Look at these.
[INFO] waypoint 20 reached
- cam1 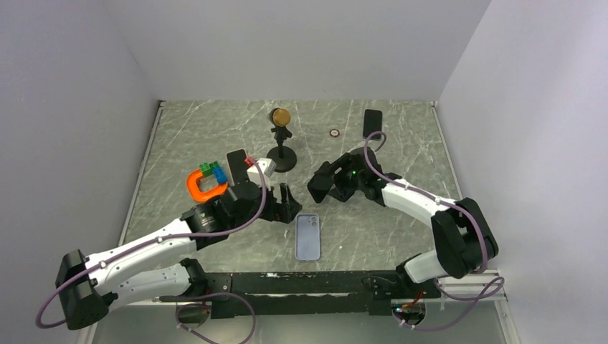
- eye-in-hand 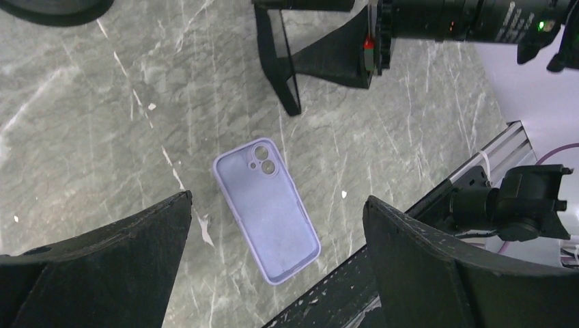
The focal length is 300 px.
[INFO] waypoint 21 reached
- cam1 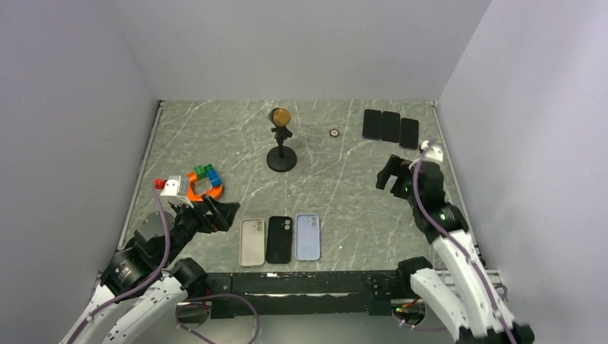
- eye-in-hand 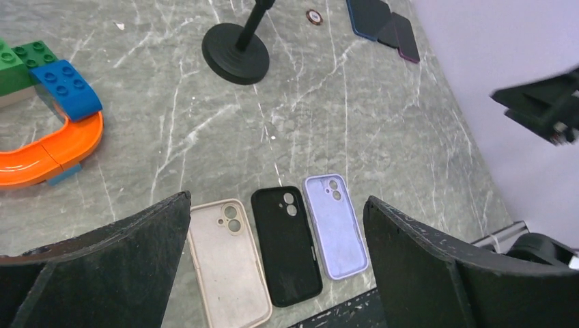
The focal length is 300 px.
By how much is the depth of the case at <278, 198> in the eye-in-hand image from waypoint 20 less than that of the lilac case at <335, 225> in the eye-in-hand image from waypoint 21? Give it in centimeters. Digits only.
10.9
